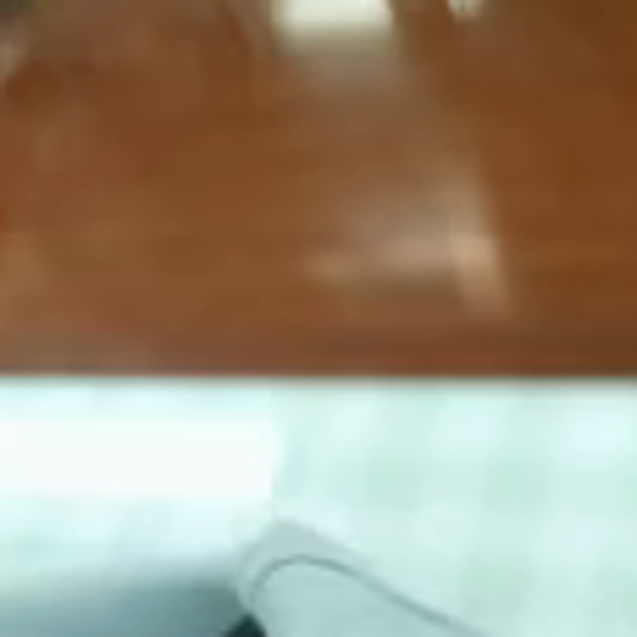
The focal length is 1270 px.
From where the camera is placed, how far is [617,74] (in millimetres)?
1047

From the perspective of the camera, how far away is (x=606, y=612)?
67.7 centimetres

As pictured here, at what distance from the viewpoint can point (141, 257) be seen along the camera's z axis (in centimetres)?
105.4

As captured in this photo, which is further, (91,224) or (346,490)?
(91,224)

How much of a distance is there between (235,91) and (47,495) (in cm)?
48.6

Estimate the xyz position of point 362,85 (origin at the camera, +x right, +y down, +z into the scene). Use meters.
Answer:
(0.039, -0.207, 1.147)

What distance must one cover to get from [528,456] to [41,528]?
0.334 meters

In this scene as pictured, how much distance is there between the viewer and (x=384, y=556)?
29.04 inches

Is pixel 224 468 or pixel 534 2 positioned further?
pixel 534 2

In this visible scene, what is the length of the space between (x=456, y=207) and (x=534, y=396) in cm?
23.2

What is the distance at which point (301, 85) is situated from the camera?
3.860 ft

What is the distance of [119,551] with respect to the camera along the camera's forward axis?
82.5 cm

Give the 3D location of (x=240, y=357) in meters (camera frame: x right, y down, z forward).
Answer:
(-0.057, 0.028, 0.924)

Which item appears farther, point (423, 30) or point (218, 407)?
point (423, 30)

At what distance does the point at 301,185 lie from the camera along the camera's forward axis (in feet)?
3.484

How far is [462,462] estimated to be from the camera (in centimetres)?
76.8

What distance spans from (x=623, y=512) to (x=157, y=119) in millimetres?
665

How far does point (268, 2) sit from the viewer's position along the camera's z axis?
1.301 meters

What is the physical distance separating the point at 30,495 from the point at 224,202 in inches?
12.65

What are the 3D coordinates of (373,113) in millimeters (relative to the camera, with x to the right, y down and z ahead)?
(47, -177, 1109)

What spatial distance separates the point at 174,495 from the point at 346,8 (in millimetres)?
613
